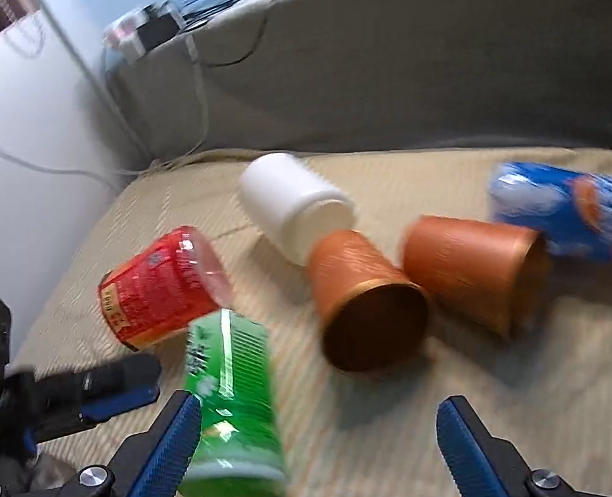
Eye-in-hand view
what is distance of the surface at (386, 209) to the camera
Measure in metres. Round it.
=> 0.35 metres.
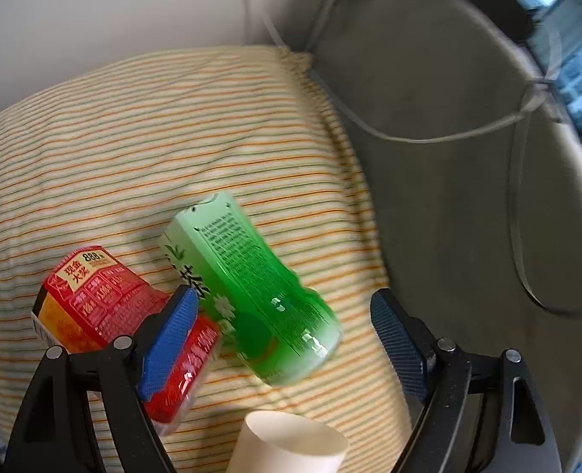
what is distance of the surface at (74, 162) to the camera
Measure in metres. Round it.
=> 0.16 metres.
